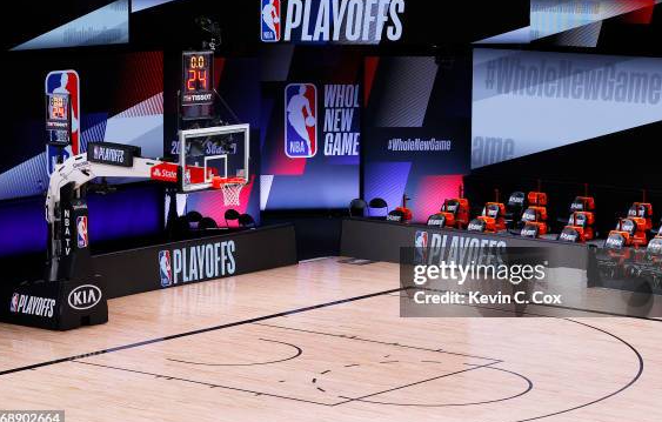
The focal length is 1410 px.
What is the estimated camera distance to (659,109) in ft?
90.0

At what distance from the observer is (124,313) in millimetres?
22532

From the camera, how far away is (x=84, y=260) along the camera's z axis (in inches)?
841

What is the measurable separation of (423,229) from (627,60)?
548 cm

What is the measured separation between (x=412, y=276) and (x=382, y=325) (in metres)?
3.88

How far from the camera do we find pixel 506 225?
96.9 feet

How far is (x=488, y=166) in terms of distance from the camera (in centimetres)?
3074

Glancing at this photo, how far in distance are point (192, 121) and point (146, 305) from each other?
535cm

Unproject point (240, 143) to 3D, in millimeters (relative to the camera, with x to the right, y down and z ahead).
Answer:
(-1875, -1388, 29297)

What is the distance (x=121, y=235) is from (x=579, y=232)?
8.85m

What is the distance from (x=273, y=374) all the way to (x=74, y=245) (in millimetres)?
4339

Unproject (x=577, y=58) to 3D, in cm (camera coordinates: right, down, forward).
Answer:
(505, -313, 2890)

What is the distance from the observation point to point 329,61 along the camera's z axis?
30645mm

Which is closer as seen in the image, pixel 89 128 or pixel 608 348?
pixel 608 348

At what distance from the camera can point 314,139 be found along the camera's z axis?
3060 centimetres

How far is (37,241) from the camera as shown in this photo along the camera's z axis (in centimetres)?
2538

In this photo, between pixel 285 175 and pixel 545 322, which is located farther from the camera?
pixel 285 175

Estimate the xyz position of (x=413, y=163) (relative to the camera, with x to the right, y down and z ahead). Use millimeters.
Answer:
(1785, -1020, 30663)

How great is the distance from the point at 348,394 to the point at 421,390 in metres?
0.94

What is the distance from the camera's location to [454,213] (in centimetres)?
2945

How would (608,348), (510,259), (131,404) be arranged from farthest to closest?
(510,259) → (608,348) → (131,404)

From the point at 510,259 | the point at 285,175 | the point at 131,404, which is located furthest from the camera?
the point at 285,175

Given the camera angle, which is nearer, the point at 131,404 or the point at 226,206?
the point at 131,404
